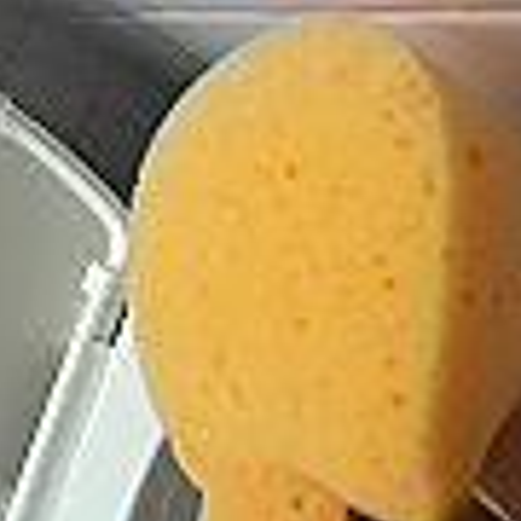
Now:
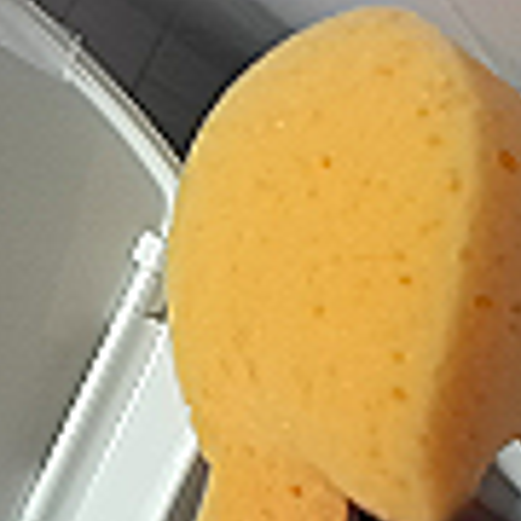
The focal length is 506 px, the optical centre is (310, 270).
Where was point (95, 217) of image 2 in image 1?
[42, 254]
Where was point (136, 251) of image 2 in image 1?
[84, 282]
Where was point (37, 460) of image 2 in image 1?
[7, 484]
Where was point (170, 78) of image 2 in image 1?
[118, 107]
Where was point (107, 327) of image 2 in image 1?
[62, 355]
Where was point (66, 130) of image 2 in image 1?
[7, 178]
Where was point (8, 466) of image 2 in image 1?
out of view
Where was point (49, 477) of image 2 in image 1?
[19, 499]
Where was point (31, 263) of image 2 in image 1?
out of view
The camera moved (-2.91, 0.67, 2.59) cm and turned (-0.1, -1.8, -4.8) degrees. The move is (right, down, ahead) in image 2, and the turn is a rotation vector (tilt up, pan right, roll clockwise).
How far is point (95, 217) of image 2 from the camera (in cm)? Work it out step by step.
Same point in image 1: (42, 254)
Lens distortion: small
Without the rotation = (42, 254) rotated by (0.1, 1.8, 4.8) degrees = (64, 232)
Disparity in x = 64 − 95 = -31 px
Pixels from centre = 64 − 310 = -246 px
Depth = (focal length × move right − pixels from centre × move ahead) / disparity = (506 × (-2.91) − (-246) × 2.59) / (-31) = (-1472.46 − (-637.14)) / (-31) = -835.32 / (-31) = 26.9 cm
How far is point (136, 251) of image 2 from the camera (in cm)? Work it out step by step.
Same point in image 1: (84, 282)
Lens distortion: small
Without the rotation = (84, 282) rotated by (0.1, 1.8, 4.8) degrees = (103, 263)
Disparity in x = 103 − 136 = -33 px
Pixels from centre = 103 − 310 = -207 px
Depth = (focal length × move right − pixels from centre × move ahead) / disparity = (506 × (-2.91) − (-207) × 2.59) / (-33) = (-1472.46 − (-536.13)) / (-33) = -936.33 / (-33) = 28.4 cm
